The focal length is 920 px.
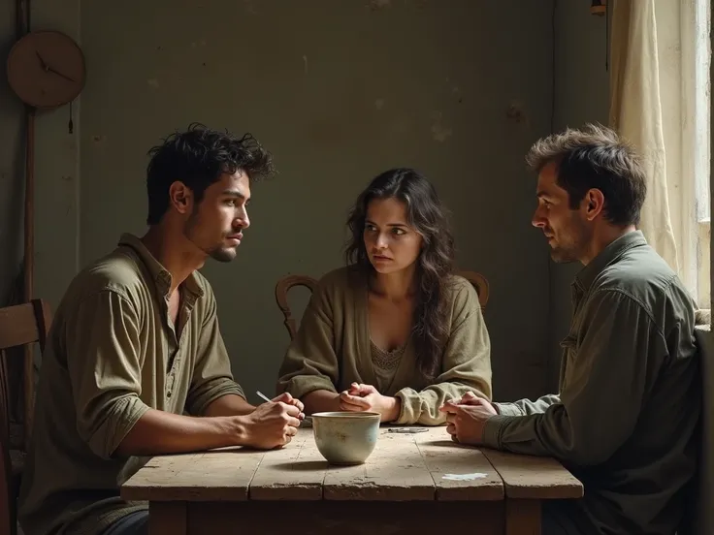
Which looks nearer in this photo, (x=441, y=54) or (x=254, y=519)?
(x=254, y=519)

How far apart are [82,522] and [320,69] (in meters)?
2.73

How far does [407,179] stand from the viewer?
10.1 feet

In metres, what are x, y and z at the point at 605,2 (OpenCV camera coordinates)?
(0.90, -0.96, 3.34)

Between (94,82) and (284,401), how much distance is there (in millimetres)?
2710

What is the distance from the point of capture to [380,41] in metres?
4.29

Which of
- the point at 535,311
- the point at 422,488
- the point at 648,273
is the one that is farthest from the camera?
the point at 535,311

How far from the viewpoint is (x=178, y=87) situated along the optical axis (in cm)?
430

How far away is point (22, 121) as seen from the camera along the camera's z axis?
431cm

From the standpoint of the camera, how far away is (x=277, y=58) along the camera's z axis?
429 cm

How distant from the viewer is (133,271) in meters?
2.23

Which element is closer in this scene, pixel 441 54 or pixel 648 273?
pixel 648 273

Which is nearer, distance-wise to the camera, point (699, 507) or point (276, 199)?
point (699, 507)

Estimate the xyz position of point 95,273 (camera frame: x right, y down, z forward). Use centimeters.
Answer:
(-61, 1, 216)

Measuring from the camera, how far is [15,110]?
4.30 meters

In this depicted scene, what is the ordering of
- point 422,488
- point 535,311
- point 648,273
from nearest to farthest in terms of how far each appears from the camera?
point 422,488 → point 648,273 → point 535,311

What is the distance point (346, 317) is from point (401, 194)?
17.7 inches

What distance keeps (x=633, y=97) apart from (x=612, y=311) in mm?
1052

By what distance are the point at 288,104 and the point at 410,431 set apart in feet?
7.59

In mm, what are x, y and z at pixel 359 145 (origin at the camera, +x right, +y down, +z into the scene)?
(11, -567, 4285)

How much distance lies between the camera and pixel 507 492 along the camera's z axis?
1655 millimetres

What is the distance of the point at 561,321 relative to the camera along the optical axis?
4.02m

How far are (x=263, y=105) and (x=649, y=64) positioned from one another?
203 centimetres
